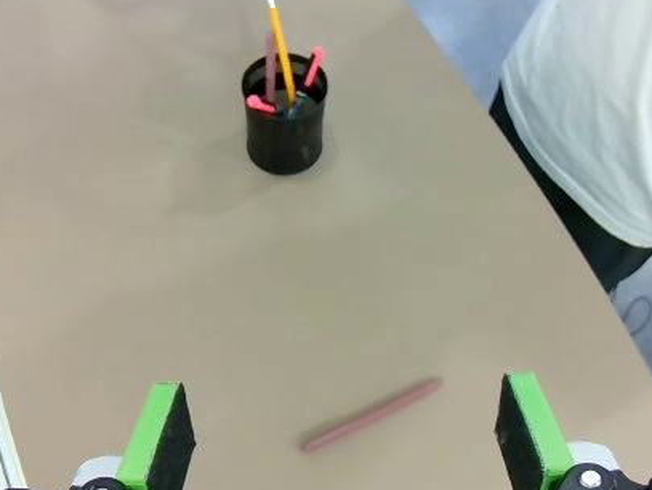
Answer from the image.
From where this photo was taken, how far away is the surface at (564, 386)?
52.3 cm
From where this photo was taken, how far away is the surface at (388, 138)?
63.5 cm
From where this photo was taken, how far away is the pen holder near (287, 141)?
55.9 cm
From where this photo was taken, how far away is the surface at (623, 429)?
50.5 cm
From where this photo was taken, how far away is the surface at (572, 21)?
62.0 cm
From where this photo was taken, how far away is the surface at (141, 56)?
66.7 cm
